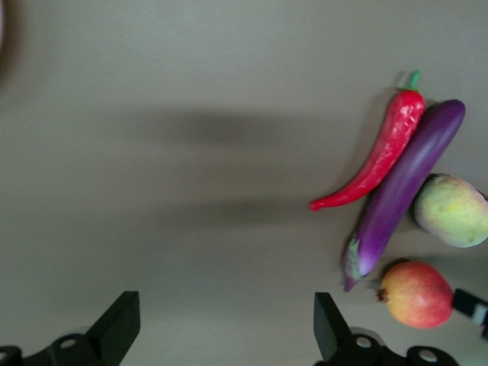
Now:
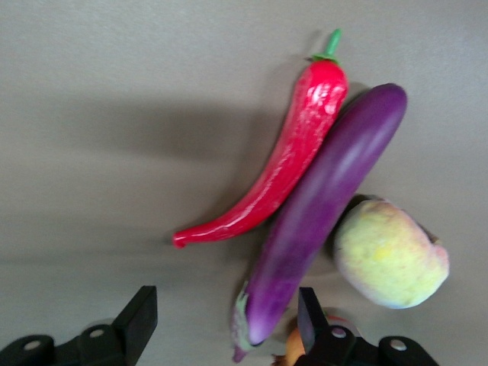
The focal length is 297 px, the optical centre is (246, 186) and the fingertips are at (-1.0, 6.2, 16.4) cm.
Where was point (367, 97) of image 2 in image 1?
[437, 109]
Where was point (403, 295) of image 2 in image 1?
[468, 234]
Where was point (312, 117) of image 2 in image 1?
[403, 125]
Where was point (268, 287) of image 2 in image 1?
[373, 234]
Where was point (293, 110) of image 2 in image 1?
[389, 122]
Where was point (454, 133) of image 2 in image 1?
out of view
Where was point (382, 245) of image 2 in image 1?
[451, 202]
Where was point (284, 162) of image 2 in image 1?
[384, 154]
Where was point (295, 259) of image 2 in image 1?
[392, 214]
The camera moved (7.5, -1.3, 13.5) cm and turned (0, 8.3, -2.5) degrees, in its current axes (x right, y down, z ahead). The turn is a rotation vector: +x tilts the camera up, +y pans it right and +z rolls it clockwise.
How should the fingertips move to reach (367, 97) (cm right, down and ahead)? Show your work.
In image 1: (437, 109)
Lens distortion: small
Corrected for the turn = (437, 109) rotated by (0, -8.3, 2.5) degrees = (384, 122)
Shift in y = 122 - 97 = 25 px
Pixels from centre = 122 - 186 = -64 px
Depth = (focal length × move down - pixels from centre × move ahead) / shift = (297 × (-1.3) - (-64) × 13.5) / 25 = (-386.1 - (-864)) / 25 = 477.9 / 25 = 19.1 cm
Right of the camera = (x - centre x) × depth / focal length = (367 - 246) × 19.1 / 297 = 7.8 cm
Down from the camera = (y - centre y) × depth / focal length = (97 - 186) × 19.1 / 297 = -5.7 cm
From the fingertips = (right, down, depth) - fingertips = (7.8, -5.7, 19.1) - (-1.0, 6.2, 16.4) = (8.8, -11.9, 2.7) cm
Between the fingers? no
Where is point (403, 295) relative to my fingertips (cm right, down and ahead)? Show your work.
In image 1: (468, 234)
Lens distortion: small
Corrected for the turn = (468, 234) rotated by (0, -8.3, 2.5) degrees = (405, 238)
Shift in y = 238 - 295 = -57 px
Pixels from centre = 238 - 186 = 52 px
Depth = (focal length × move down - pixels from centre × move ahead) / shift = (297 × (-1.3) - 52 × 13.5) / (-57) = (-386.1 - 702) / (-57) = -1088.1 / (-57) = 19.1 cm
Right of the camera ≈ 10.3 cm
Down from the camera ≈ 7.1 cm
From the fingertips = (right, down, depth) - fingertips = (10.3, 7.1, 19.1) - (-1.0, 6.2, 16.4) = (11.3, 0.9, 2.7) cm
Between the fingers? no
